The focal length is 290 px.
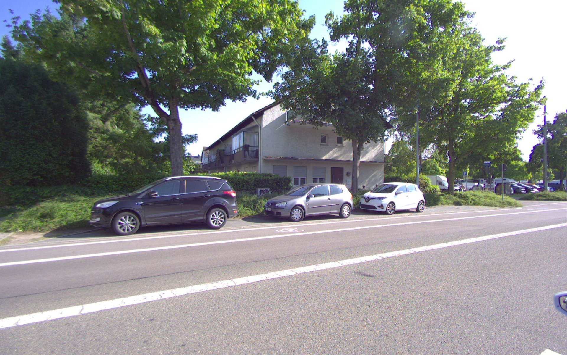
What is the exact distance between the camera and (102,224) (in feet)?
27.2

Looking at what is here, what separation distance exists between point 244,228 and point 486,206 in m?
17.0

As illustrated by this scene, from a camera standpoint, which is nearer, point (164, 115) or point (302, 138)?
point (164, 115)

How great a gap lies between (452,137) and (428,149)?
6.50m

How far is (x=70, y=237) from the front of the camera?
799cm

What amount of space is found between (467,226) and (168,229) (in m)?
9.59

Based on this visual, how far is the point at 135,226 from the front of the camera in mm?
8626

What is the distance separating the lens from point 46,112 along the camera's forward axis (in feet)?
39.3

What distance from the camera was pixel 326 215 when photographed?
1317 cm

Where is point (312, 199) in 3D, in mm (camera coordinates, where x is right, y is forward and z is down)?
(1121, 11929, 766)

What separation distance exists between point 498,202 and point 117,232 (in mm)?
23837

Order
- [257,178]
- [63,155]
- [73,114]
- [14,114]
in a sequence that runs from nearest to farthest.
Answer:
[14,114] < [63,155] < [73,114] < [257,178]

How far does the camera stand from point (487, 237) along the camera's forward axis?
7.53 meters

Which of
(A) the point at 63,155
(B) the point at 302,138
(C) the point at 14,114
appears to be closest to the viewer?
(C) the point at 14,114

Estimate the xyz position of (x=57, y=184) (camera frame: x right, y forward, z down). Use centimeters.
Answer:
(-1005, 1278, 21)

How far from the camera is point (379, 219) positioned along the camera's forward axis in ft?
38.2

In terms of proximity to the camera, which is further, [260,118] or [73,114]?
[260,118]

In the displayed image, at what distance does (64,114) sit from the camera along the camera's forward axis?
12894 millimetres

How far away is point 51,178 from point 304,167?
16766mm

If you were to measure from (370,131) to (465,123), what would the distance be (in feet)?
25.6

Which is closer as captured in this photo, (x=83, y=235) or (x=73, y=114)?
(x=83, y=235)

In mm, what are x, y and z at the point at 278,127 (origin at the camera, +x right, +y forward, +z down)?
(-621, 23502, -4025)

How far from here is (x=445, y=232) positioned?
27.2ft
